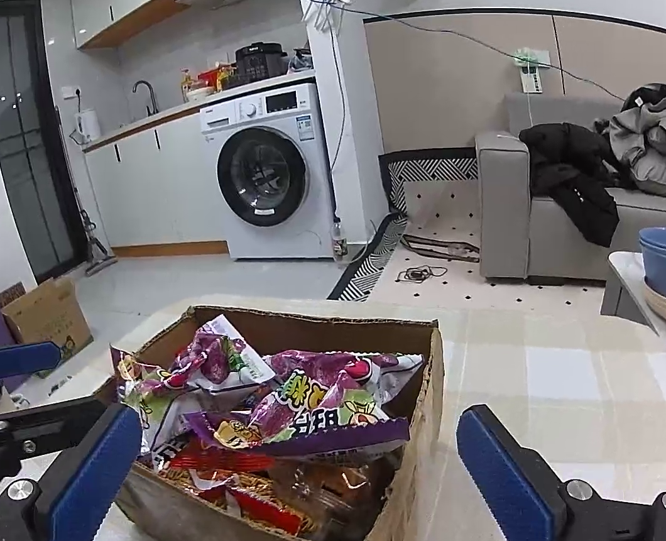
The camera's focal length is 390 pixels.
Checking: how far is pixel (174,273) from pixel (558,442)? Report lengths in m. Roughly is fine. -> roughly 2.39 meters
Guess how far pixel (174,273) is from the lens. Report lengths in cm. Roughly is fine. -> roughly 233 centimeters
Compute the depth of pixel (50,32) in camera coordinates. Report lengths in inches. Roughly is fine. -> roughly 79 inches
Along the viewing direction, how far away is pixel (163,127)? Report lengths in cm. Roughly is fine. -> roughly 222 centimeters
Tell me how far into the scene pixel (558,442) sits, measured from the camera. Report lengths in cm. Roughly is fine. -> roughly 27 centimeters
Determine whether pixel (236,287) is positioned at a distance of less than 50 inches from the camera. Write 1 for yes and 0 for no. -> 0
